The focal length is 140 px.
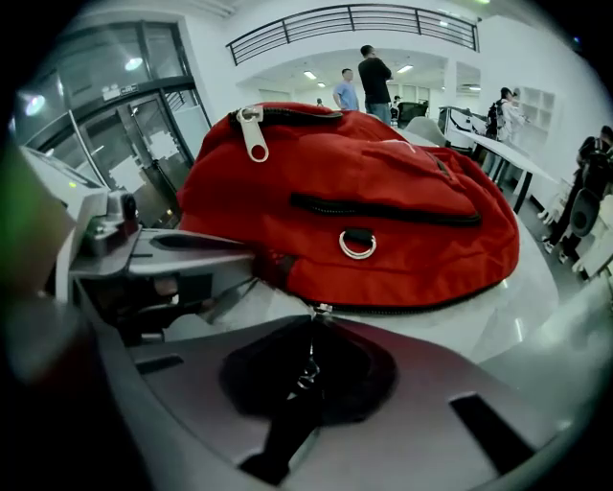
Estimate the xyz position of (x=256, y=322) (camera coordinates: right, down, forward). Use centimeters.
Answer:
(-5.1, 7.2, 11.9)

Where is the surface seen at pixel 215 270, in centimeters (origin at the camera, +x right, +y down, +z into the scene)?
(-6.0, 1.6, 7.9)

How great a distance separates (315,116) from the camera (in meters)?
0.102

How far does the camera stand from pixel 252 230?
4.93 inches

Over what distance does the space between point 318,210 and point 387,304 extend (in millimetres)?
95

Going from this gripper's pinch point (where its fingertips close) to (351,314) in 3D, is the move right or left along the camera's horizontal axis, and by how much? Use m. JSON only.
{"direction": "right", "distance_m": 0.040}

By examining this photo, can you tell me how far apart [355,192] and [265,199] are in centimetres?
7.2

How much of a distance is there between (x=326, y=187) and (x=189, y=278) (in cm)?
10.7

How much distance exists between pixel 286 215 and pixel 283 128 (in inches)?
2.68

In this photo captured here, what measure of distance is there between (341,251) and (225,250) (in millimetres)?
94

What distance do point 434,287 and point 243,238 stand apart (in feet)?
0.578

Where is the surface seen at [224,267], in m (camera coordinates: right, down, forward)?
(-0.057, 0.015, 0.086)

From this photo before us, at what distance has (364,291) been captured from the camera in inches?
4.35

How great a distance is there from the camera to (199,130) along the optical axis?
219.9 cm

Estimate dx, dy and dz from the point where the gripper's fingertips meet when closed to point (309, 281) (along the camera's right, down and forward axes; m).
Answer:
(0.006, -0.023, 0.011)

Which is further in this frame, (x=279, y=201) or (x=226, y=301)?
(x=226, y=301)

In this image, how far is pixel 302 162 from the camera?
0.322ft

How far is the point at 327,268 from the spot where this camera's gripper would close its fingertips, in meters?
0.040

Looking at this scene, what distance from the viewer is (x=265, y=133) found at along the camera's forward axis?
3.36 inches

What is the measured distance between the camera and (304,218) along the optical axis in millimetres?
123

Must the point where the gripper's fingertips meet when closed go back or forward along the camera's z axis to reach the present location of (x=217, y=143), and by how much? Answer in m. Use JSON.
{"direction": "back", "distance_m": 0.019}

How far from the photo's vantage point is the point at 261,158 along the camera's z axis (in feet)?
0.289

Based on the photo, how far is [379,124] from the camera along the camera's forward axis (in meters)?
0.195

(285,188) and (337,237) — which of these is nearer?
(285,188)
